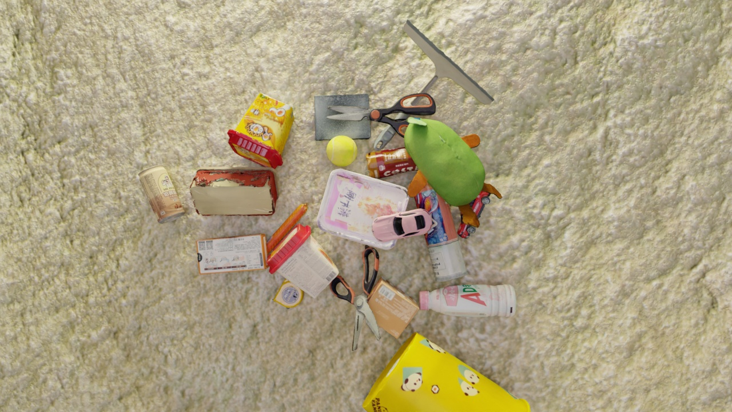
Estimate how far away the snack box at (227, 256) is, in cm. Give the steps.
Edge pixels: (197, 257), (266, 251)
Actual size ~ 14.9 cm
Apparent size = sqrt((266 - 197)**2 + (257 - 251)**2) = 69 px
Focal length ~ 520 px
Distance from the camera = focal length * actual size / apparent size = 520 * 14.9 / 69 = 112.3 cm
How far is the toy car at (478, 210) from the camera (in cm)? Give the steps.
Edge pixels: (485, 191), (462, 238)
Actual size ~ 11.0 cm
Apparent size = sqrt((485 - 462)**2 + (238 - 191)**2) = 52 px
Distance from the camera = focal length * actual size / apparent size = 520 * 11.0 / 52 = 110.0 cm
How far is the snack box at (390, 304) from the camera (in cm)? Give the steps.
Edge pixels: (369, 294), (409, 323)
Actual size ~ 10.2 cm
Apparent size = sqrt((409 - 369)**2 + (323 - 294)**2) = 49 px
Distance from the camera = focal length * actual size / apparent size = 520 * 10.2 / 49 = 108.2 cm
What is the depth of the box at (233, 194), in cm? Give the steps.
Edge pixels: (190, 192), (277, 192)
Actual size ~ 18.2 cm
Apparent size = 277 - 190 = 87 px
Distance from the camera = focal length * actual size / apparent size = 520 * 18.2 / 87 = 108.8 cm
